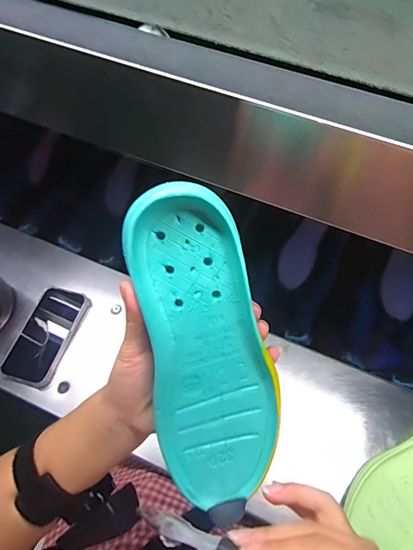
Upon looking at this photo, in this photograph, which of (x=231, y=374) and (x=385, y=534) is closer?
(x=231, y=374)

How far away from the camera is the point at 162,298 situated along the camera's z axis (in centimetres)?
25.4

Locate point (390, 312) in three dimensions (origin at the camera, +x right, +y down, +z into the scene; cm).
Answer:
(33.3, 6.9, 65.6)

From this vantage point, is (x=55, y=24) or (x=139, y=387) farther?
(x=55, y=24)

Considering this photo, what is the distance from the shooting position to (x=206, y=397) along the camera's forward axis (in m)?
0.28

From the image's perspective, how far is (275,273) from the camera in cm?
69.7

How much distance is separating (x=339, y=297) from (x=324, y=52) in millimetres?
474

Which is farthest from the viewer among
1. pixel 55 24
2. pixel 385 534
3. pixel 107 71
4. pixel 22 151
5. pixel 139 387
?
pixel 22 151

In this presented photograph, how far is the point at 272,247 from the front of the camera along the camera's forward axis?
701 mm

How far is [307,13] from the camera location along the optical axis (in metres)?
0.31

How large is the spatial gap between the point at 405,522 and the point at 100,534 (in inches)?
14.34

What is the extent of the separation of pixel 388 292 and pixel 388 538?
0.38 meters

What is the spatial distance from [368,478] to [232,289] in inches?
15.24

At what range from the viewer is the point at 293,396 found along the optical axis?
547 mm

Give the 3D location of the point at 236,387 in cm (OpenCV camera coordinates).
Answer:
(2.3, 8.2, 27.5)

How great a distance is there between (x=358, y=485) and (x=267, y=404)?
305mm

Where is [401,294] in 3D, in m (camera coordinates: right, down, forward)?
(0.349, 0.036, 0.646)

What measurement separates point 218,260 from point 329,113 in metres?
0.12

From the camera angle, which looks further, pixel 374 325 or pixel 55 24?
pixel 374 325

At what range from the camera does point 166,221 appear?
0.811 feet

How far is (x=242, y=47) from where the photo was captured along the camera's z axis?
28.8 cm

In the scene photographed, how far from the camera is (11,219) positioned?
2.789 feet

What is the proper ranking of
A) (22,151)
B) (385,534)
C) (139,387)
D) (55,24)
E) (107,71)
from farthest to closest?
(22,151)
(107,71)
(385,534)
(55,24)
(139,387)
